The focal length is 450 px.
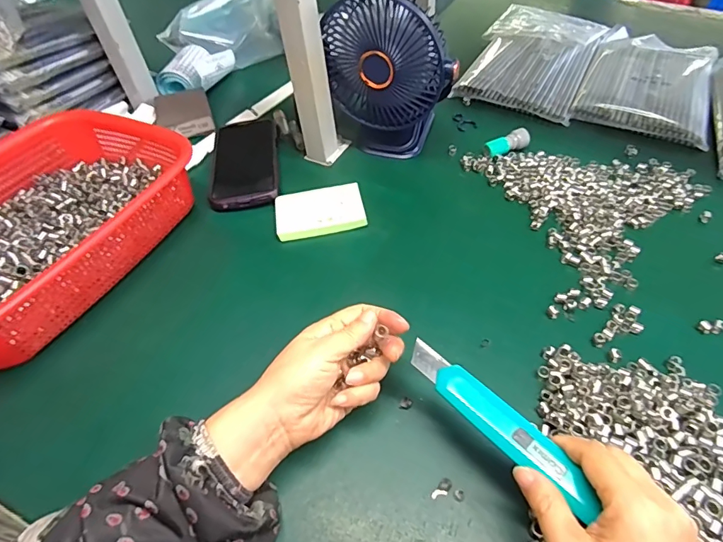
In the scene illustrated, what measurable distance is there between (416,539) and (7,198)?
0.542 m

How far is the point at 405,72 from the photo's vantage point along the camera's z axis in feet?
1.690

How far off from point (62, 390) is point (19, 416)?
3.1 cm

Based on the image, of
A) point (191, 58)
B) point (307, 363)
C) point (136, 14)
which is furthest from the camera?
point (136, 14)

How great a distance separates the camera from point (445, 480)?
0.317 metres

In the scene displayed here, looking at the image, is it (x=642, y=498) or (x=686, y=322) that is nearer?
(x=642, y=498)

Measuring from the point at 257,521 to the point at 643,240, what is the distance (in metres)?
0.459

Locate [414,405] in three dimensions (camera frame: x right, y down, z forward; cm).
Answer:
(4.4, 10.7, 35.6)

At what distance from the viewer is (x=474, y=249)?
0.470m

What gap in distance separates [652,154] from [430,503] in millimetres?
518

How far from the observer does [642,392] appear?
12.84 inches

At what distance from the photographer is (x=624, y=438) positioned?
1.038 feet

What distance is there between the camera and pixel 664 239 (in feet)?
1.519

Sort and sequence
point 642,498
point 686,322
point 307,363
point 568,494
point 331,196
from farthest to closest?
1. point 331,196
2. point 686,322
3. point 307,363
4. point 568,494
5. point 642,498

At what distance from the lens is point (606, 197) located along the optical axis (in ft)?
1.612

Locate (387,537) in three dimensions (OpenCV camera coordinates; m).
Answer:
(0.019, 0.178, 0.301)

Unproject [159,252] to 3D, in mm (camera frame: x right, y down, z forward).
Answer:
(-207, -20, 497)

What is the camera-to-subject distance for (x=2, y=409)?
392mm

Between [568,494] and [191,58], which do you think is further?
[191,58]

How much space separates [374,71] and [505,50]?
0.372 m

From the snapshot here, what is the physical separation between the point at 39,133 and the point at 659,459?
68.6 centimetres

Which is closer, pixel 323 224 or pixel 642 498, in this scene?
pixel 642 498

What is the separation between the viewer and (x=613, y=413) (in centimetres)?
32.7
